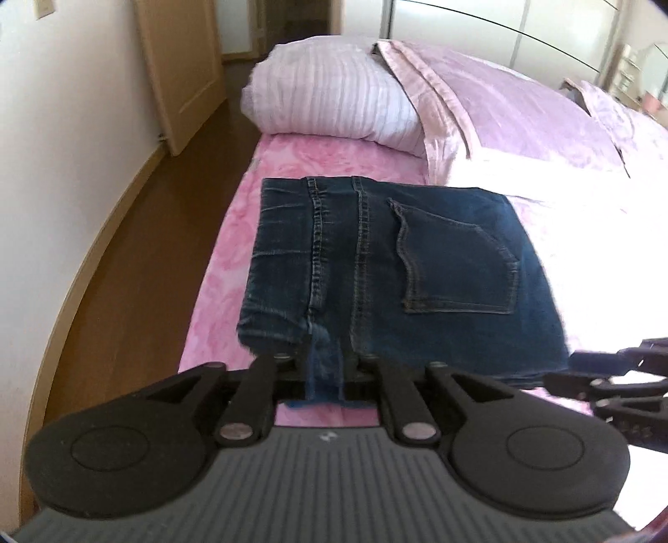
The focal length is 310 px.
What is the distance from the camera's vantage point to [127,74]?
3.238 ft

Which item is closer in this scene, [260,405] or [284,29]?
[260,405]

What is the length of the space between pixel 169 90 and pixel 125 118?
0.298m

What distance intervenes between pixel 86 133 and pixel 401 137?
1.161 m

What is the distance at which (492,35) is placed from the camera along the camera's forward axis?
142.5 cm

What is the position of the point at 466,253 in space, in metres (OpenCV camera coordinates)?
(0.132, -0.011, 0.273)

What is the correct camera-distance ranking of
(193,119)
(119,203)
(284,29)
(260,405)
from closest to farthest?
(260,405) < (119,203) < (193,119) < (284,29)

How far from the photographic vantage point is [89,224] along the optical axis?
0.993 m

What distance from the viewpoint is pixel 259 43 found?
103.02 inches

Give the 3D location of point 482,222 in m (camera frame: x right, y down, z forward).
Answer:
(0.170, -0.047, 0.308)

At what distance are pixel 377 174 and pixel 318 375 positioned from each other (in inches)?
18.16

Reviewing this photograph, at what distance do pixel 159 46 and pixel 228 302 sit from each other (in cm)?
142.8

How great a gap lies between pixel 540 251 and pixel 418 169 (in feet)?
0.973

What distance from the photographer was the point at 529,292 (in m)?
0.259

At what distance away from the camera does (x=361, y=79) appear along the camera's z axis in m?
0.538

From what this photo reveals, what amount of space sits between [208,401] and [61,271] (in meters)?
1.228

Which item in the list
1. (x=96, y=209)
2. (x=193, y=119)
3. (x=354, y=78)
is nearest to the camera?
(x=354, y=78)

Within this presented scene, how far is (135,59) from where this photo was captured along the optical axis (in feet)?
3.288

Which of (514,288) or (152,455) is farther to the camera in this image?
(514,288)

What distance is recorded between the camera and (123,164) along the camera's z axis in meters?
1.156

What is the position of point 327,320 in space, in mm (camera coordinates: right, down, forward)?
(0, 39, 216)

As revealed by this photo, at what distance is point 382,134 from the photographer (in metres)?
0.580

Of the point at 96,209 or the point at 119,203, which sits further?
the point at 119,203
